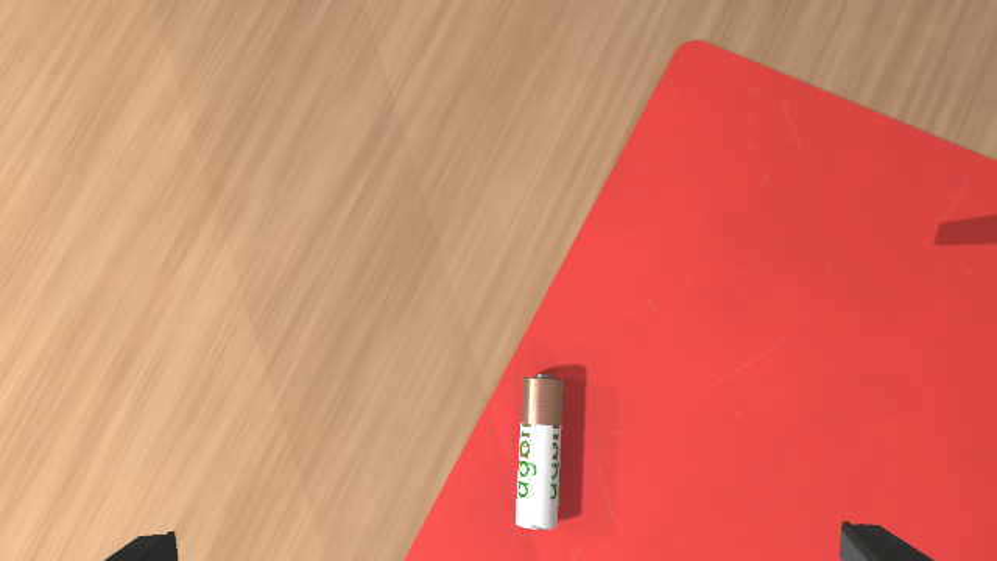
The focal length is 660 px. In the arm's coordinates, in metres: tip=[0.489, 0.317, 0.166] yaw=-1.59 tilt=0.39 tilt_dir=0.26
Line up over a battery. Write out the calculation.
Battery: pixel (539, 452)
Spot straight below the gripper: (555, 452)
Gap right in the picture ≈ -0.005 m
Gap up in the picture ≈ 0.000 m
Picture right, in the arm's axes = (cos(yaw), sin(yaw)) = (cos(-1.59), sin(-1.59)) = (-0.019, -1.000)
Picture up, in the arm's axes = (-sin(yaw), cos(yaw)) = (1.000, -0.019)
Move = gap right × picture right + gap up × picture up = -0.005 × (-0.019, -1.000) + 0.000 × (1.000, -0.019) = (0.000, 0.005) m
New position = tip + move = (0.489, 0.317) + (0.000, 0.005) = (0.489, 0.322) m
Length of the move = √(0.000² + 0.005²) = 0.005 m
Lined up before the move (within 0.02 m)? 0.005 < 0.02, so yes
